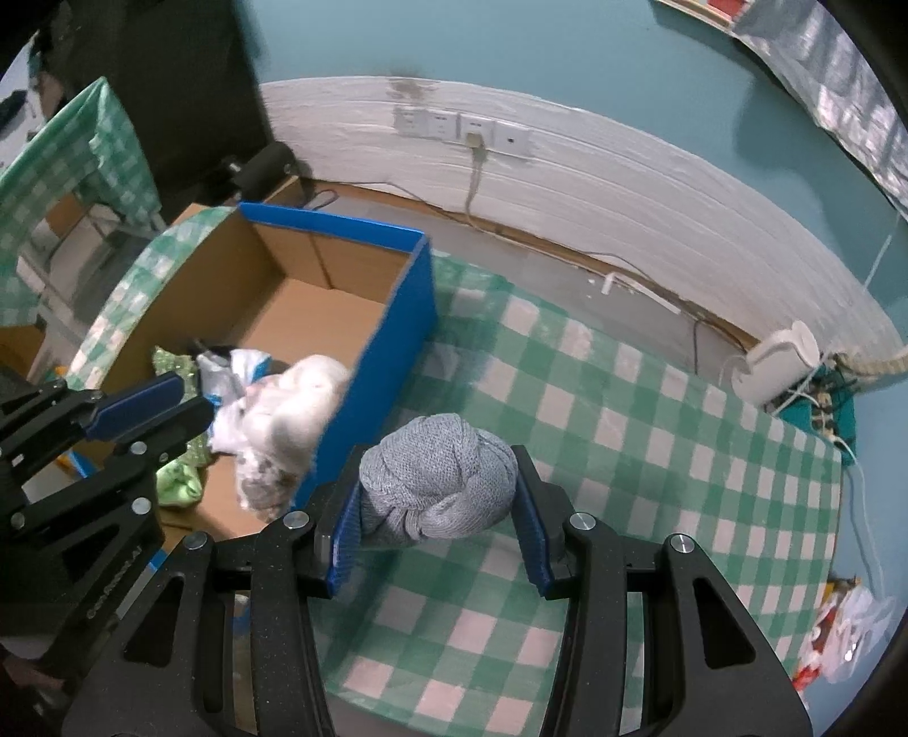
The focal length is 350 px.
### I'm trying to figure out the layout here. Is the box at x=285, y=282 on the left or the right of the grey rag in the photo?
left

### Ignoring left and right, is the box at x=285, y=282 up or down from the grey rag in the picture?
up

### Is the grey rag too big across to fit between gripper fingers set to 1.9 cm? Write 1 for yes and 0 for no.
1

